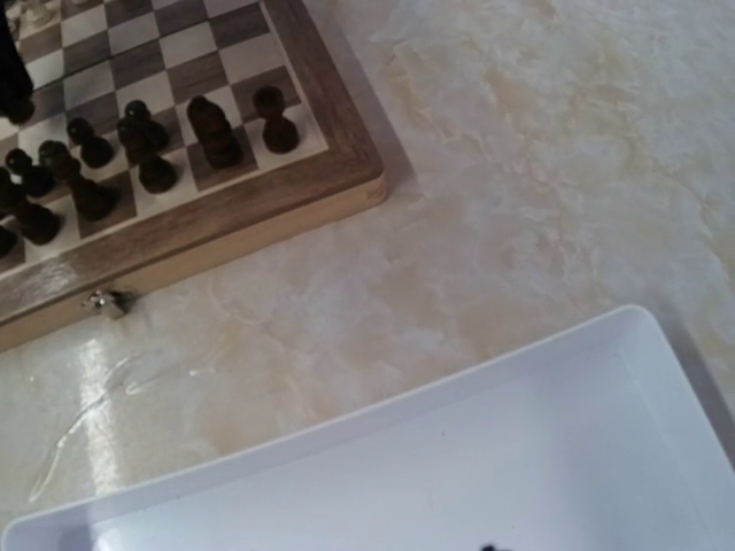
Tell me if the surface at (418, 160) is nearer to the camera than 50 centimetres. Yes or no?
yes
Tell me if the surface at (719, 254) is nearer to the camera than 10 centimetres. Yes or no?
no
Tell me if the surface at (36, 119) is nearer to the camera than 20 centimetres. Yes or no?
no
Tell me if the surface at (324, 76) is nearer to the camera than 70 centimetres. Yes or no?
yes
